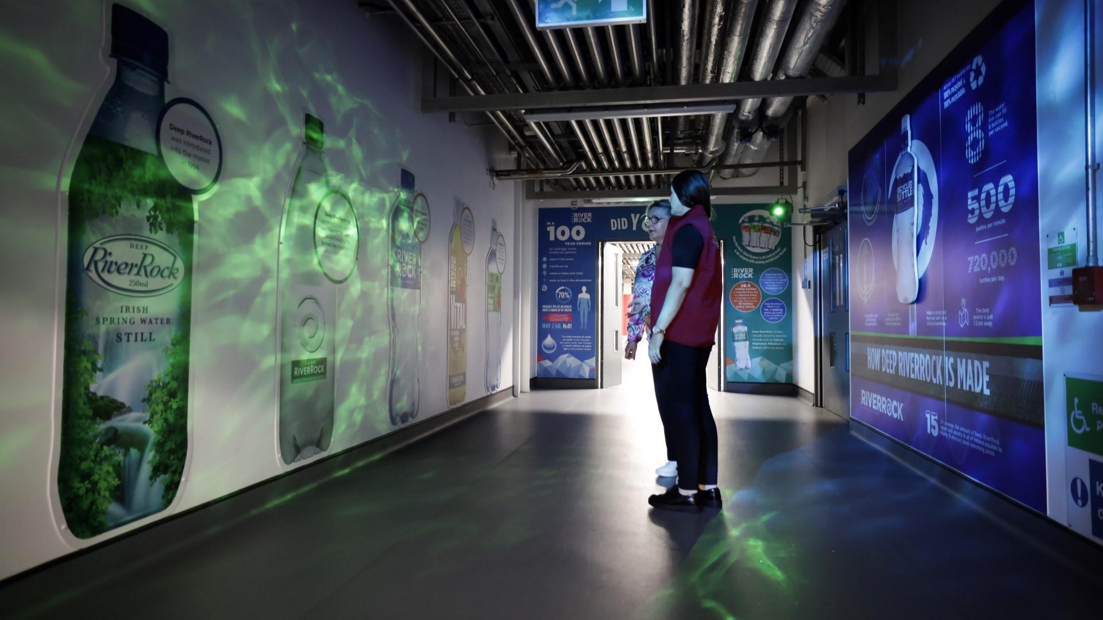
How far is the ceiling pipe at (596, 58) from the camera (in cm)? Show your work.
Edges: (588, 26), (604, 83)
Physical size ~ 38.4 cm
Size in pixels = sqrt((604 - 588)**2 + (83 - 26)**2) = 59 px
Focal length ~ 620 px
Distance = focal length * physical size / size in pixels = 620 * 38.4 / 59 = 403.5 cm
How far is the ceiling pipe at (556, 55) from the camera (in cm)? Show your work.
Edges: (546, 30), (572, 86)
Physical size ~ 40.5 cm
Size in pixels = sqrt((572 - 546)**2 + (86 - 30)**2) = 62 px
Distance = focal length * physical size / size in pixels = 620 * 40.5 / 62 = 405.0 cm
